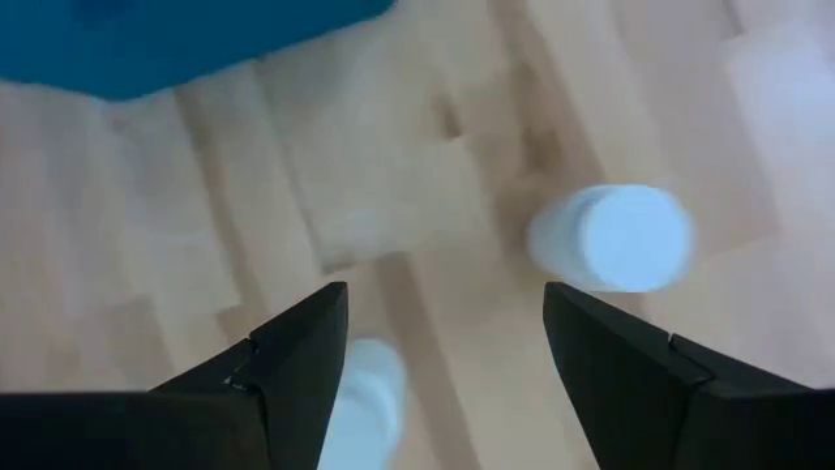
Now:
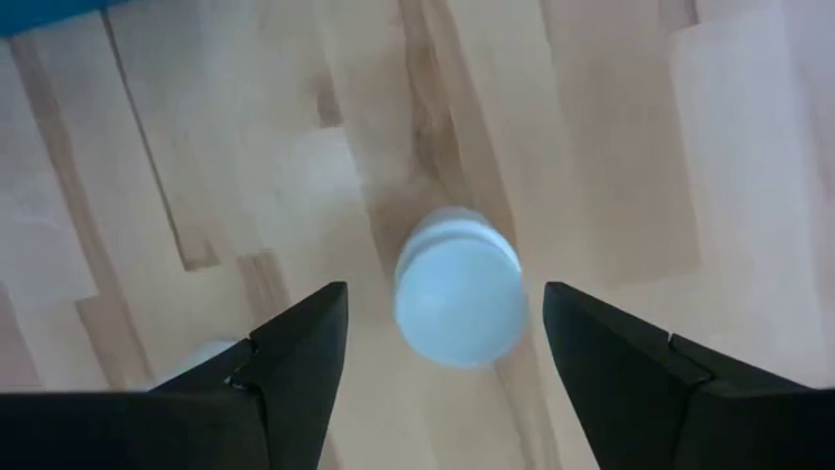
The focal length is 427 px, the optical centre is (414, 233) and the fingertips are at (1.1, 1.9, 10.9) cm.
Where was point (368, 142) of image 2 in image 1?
[484, 149]
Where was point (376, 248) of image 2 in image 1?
[497, 238]
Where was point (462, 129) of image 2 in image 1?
[561, 130]
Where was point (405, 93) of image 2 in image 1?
[512, 106]
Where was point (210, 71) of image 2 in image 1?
[347, 99]
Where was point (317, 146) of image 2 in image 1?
[441, 157]
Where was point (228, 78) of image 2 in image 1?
[363, 105]
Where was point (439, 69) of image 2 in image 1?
[539, 84]
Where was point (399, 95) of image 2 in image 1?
[508, 108]
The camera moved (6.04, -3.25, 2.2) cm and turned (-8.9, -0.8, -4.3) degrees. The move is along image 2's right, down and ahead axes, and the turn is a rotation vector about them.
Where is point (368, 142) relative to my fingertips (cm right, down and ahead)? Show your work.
In image 1: (484, 149)
Lens distortion: small
With the camera's turn undone = (484, 149) rotated by (8.9, 0.8, 4.3) degrees = (502, 83)
Disparity in x = 502 - 368 = 134 px
Pixels from centre = 502 - 414 = 88 px
Depth = (focal length × move right - pixels from centre × move ahead) / disparity = (427 × 6.04 - 88 × 2.2) / 134 = (2579.08 - 193.6) / 134 = 2385.48 / 134 = 17.8 cm
Right of the camera = (x - centre x) × depth / focal length = (368 - 414) × 17.8 / 427 = -1.9 cm
Down from the camera = (y - centre y) × depth / focal length = (142 - 233) × 17.8 / 427 = -3.8 cm
From the fingertips = (right, down, depth) - fingertips = (-1.9, -3.8, 17.8) - (1.1, 1.9, 10.9) = (-3.0, -5.7, 6.9) cm
If I closed now, would that point be between the fingertips? no
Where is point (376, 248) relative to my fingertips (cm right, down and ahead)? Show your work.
In image 1: (497, 238)
Lens distortion: small
With the camera's turn undone = (497, 238) rotated by (8.9, 0.8, 4.3) degrees = (506, 178)
Disparity in x = 506 - 376 = 130 px
Pixels from centre = 506 - 414 = 92 px
Depth = (focal length × move right - pixels from centre × move ahead) / disparity = (427 × 6.04 - 92 × 2.2) / 130 = (2579.08 - 202.4) / 130 = 2376.68 / 130 = 18.3 cm
Right of the camera = (x - centre x) × depth / focal length = (376 - 414) × 18.3 / 427 = -1.6 cm
Down from the camera = (y - centre y) × depth / focal length = (248 - 233) × 18.3 / 427 = 0.6 cm
From the fingertips = (right, down, depth) - fingertips = (-1.6, 0.6, 18.3) - (1.1, 1.9, 10.9) = (-2.7, -1.3, 7.4) cm
If I closed now, would that point be between the fingertips? no
